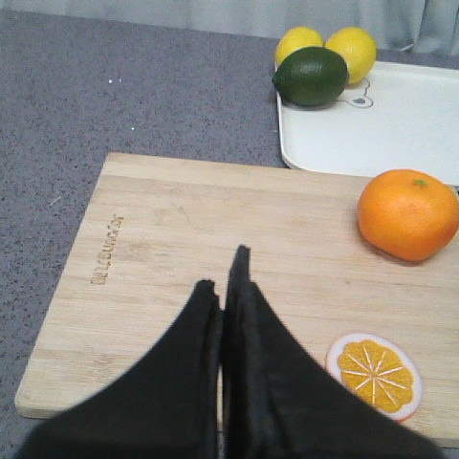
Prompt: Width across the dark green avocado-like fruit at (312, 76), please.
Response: 0.080 metres

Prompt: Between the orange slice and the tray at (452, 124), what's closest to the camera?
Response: the orange slice

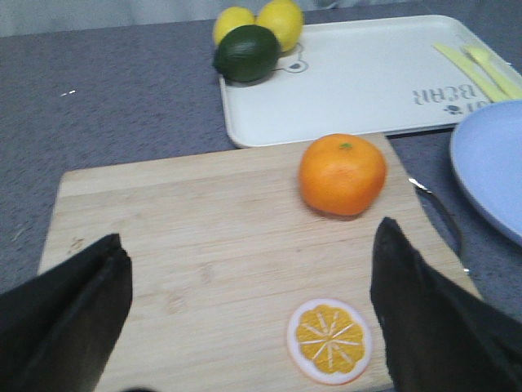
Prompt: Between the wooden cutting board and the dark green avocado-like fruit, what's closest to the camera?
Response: the wooden cutting board

